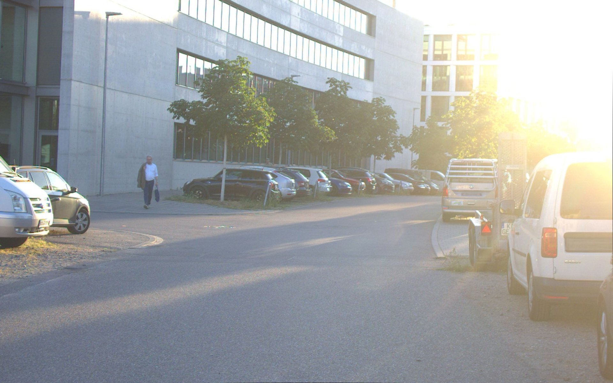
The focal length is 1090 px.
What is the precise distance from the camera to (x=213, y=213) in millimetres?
36503

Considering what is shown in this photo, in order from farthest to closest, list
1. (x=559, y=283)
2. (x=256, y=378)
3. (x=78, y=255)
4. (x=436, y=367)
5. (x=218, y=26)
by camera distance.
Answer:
(x=218, y=26) → (x=78, y=255) → (x=559, y=283) → (x=436, y=367) → (x=256, y=378)

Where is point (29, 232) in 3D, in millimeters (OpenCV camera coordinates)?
(-4691, 767, 18688)

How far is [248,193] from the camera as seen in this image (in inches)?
1688

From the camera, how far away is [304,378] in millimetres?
8284

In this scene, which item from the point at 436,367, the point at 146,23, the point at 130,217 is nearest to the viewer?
the point at 436,367

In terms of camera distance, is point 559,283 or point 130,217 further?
point 130,217

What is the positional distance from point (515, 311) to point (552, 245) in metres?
2.17

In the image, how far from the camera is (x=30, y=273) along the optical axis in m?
16.5

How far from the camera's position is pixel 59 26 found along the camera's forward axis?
4297cm

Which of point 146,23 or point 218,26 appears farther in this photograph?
point 218,26

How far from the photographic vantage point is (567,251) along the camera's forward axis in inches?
434

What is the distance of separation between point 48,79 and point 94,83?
9.44ft

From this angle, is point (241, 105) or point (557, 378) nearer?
point (557, 378)

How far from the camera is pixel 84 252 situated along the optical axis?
2016 cm

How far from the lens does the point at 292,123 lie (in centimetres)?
5050

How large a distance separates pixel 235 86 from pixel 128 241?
1815 cm

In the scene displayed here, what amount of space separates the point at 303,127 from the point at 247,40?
12.0 metres

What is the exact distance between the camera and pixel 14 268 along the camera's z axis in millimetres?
17063

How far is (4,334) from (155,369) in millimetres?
2397

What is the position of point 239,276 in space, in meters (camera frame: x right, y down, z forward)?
(-1.00, 1.36, 16.79)

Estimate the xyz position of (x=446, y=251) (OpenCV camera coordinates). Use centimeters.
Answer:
(290, 129, 2238)

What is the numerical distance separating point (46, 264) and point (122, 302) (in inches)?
205
